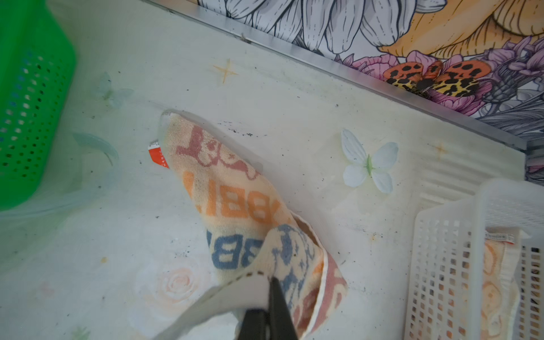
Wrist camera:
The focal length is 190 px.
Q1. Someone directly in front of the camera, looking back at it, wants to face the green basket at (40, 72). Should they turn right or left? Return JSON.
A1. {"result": "right"}

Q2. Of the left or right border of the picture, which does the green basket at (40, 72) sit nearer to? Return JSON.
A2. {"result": "left"}

